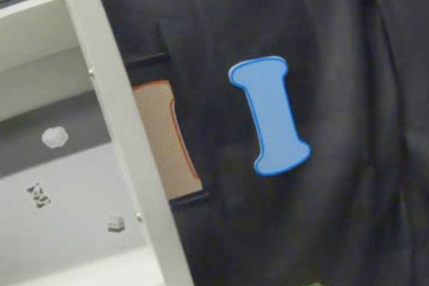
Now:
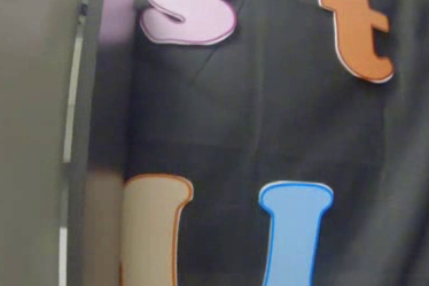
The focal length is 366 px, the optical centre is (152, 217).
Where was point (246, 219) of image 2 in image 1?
[228, 99]
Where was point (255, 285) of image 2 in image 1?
[255, 149]
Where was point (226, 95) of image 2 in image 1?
[173, 12]
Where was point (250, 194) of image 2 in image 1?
[223, 79]
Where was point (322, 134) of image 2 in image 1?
[259, 21]
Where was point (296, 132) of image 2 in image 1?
[238, 25]
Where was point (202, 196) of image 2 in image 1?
[184, 92]
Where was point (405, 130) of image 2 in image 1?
[323, 3]
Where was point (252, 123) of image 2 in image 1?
[202, 27]
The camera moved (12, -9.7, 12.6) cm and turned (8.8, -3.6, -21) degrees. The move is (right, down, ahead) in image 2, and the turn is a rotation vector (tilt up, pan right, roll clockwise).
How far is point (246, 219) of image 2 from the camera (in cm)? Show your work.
Same point in image 1: (228, 99)
Lens distortion: too large to triangulate
Depth: about 68.7 cm
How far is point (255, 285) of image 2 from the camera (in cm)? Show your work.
Same point in image 1: (255, 149)
Lens distortion: too large to triangulate
Depth: about 70.8 cm
